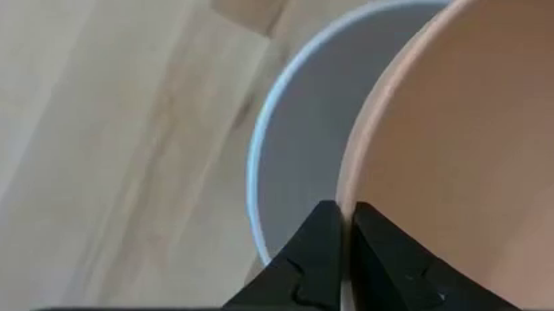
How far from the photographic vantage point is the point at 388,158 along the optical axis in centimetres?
11.2

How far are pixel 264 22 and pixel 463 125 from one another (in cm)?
15.3

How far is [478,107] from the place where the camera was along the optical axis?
0.12 metres

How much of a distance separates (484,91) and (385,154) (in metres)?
0.04

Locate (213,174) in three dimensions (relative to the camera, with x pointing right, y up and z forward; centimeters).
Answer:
(-3.5, -1.1, 24.7)

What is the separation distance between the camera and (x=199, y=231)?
0.813ft

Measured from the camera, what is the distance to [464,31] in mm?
108

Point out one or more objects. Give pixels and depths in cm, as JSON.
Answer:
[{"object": "white bowl", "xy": [309, 105], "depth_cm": 24.7}]

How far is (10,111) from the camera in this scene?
22.9cm

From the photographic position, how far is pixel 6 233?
233 mm

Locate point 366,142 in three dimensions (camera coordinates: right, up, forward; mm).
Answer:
(21, 3, 99)

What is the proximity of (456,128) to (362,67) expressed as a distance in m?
0.14

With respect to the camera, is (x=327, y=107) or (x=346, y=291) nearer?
(x=346, y=291)

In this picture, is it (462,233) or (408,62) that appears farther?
(462,233)

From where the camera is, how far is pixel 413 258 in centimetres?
7.3

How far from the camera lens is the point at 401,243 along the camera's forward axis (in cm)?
7.9

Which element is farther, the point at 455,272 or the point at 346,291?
the point at 346,291
